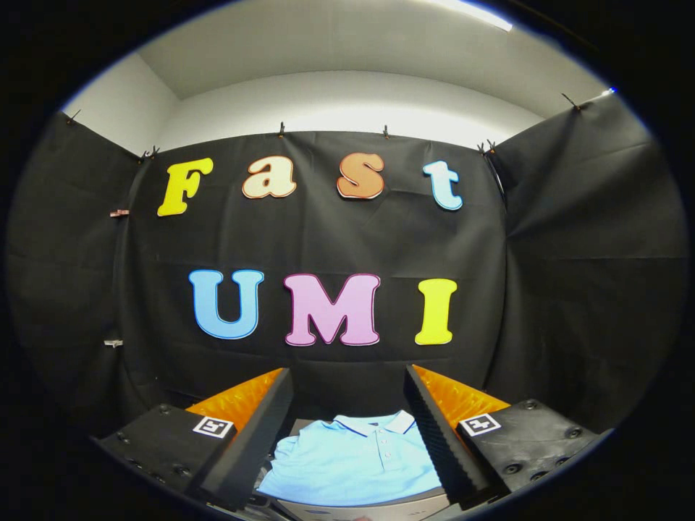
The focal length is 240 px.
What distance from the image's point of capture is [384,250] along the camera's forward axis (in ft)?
2.94

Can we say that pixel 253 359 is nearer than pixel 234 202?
Yes

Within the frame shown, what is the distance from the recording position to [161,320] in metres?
0.75

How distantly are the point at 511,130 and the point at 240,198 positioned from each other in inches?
67.39

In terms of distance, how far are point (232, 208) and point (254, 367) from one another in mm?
731

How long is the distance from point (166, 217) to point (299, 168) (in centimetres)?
65.7

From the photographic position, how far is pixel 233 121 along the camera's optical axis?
0.99 metres

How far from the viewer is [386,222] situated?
36.21 inches

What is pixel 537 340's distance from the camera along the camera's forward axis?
63.7 centimetres

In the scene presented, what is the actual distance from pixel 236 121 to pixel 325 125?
51.8 centimetres

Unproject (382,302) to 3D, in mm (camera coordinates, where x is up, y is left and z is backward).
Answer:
(-175, -129, -854)

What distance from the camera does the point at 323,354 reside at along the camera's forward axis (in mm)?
806

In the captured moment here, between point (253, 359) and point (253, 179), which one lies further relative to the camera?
point (253, 179)

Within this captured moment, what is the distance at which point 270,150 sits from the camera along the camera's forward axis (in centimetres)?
93.4

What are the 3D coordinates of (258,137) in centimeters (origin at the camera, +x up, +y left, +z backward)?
(68.2, 42.6, -94.2)

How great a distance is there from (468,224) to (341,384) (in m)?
0.92

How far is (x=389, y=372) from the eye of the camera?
2.632 feet

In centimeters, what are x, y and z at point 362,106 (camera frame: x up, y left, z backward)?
(99.2, -7.8, -105.2)

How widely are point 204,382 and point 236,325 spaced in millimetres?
348

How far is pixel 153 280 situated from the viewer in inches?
30.44
